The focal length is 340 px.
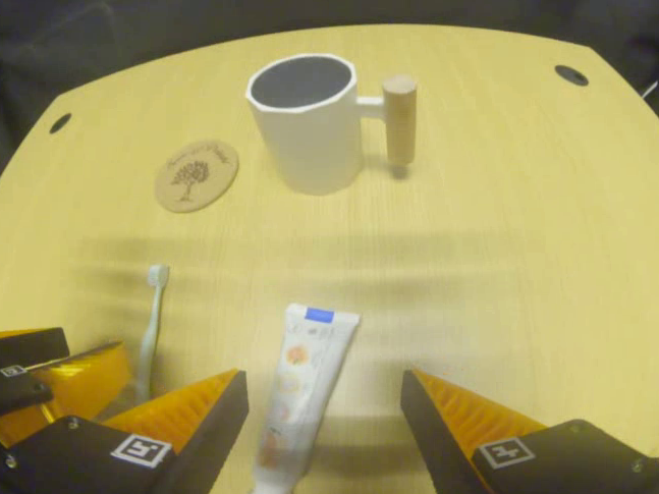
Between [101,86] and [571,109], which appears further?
[101,86]

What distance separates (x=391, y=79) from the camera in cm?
16.5

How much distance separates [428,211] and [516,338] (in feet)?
0.370

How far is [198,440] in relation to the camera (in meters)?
0.081

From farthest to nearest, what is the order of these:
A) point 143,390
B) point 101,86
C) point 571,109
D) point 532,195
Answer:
point 101,86 > point 571,109 > point 532,195 > point 143,390

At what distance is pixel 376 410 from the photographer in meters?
0.166

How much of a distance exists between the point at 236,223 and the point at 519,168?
227 mm

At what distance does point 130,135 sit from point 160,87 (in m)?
0.118

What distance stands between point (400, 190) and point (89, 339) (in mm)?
270

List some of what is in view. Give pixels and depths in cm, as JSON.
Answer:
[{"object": "toothbrush", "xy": [153, 324], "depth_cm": 20.0}, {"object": "white toothpaste tube", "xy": [295, 392], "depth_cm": 16.9}, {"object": "white cup", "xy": [307, 120], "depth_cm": 17.0}, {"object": "round cork coaster", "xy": [197, 173], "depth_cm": 26.1}]

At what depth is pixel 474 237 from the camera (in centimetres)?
21.0

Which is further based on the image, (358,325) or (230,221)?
(230,221)

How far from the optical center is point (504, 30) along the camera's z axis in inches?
15.92

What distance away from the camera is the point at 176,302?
0.211 metres

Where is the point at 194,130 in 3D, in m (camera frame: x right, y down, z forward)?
(-0.134, -0.132, 0.298)

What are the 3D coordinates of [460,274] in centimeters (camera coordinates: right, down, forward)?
(8.3, 1.9, 19.9)

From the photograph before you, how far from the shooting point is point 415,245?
0.696 ft

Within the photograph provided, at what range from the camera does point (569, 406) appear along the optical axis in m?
0.145
